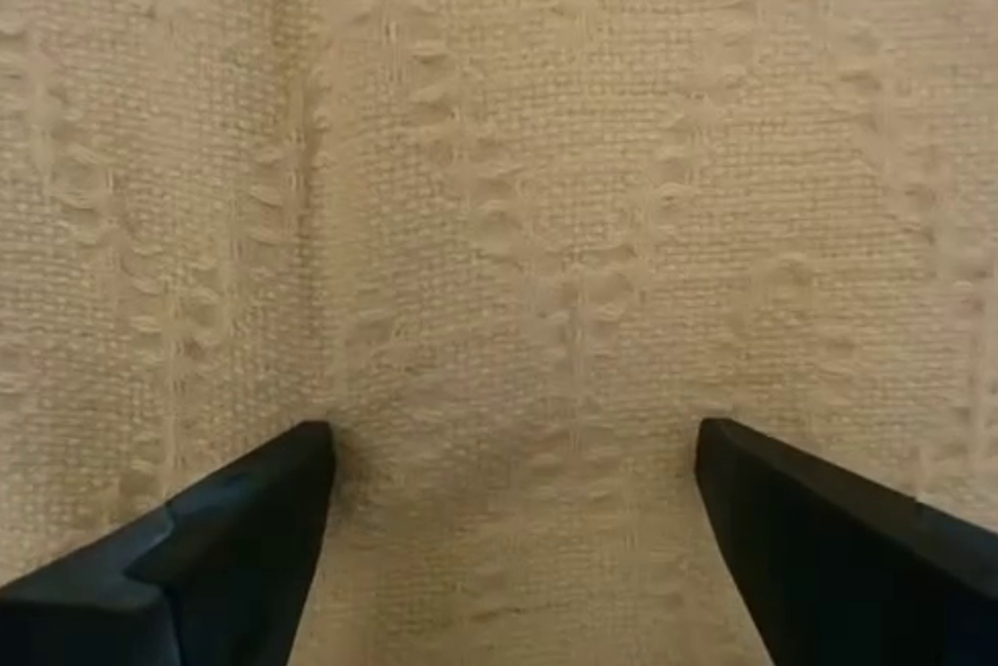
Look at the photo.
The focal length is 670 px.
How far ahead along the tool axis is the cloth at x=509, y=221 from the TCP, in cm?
About 0.8 cm
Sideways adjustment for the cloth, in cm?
0.2 cm to the left
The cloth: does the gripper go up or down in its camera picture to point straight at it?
Up
